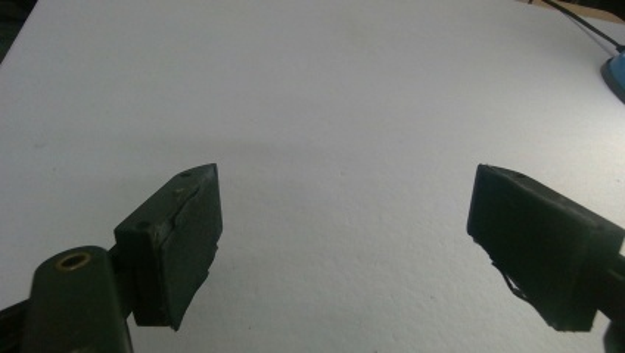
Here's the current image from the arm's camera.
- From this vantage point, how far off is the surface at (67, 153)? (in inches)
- It's about 5.7 in away.
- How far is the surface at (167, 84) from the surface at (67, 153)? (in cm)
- 6.6 cm or so.
